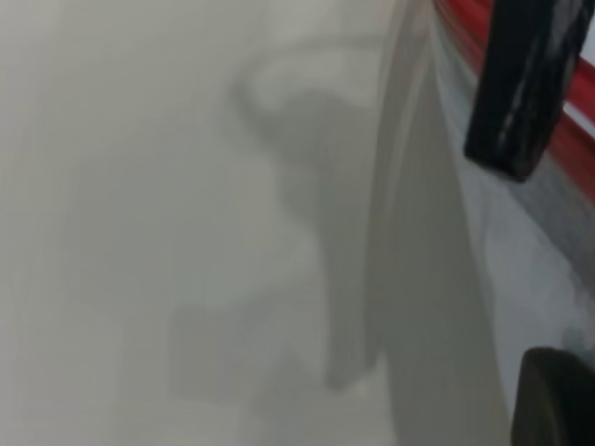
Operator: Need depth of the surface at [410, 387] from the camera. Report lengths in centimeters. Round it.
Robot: 20 centimeters
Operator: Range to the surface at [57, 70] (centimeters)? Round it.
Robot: 24 centimeters
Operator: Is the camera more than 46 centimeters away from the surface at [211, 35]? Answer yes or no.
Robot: no
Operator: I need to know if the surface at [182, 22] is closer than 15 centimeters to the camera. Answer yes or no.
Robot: no
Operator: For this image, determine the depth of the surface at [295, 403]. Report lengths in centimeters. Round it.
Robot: 19 centimeters
